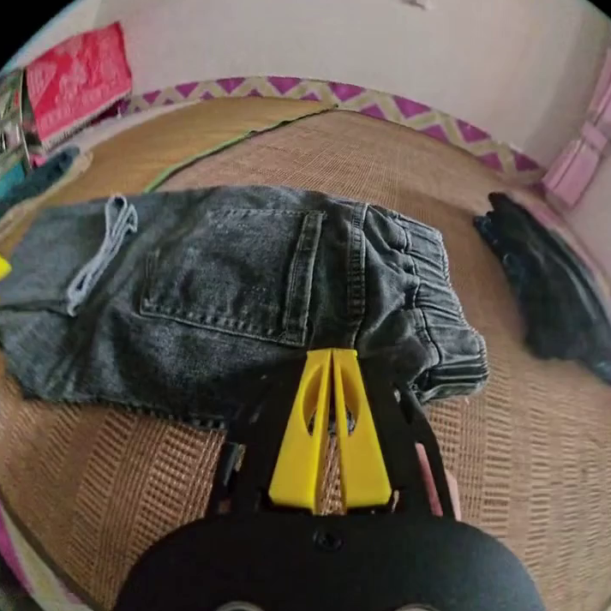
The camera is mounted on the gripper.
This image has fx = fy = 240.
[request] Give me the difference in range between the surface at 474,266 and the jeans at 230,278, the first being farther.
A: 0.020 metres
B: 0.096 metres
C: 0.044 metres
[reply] B
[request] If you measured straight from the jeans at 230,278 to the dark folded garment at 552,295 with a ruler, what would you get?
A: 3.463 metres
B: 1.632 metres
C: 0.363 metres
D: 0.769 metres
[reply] C
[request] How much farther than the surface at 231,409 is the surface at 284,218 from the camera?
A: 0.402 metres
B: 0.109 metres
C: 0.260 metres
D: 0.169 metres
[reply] B
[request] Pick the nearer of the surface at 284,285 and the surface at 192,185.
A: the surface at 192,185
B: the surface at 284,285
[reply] B
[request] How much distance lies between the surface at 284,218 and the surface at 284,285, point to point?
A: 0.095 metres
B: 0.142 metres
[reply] A
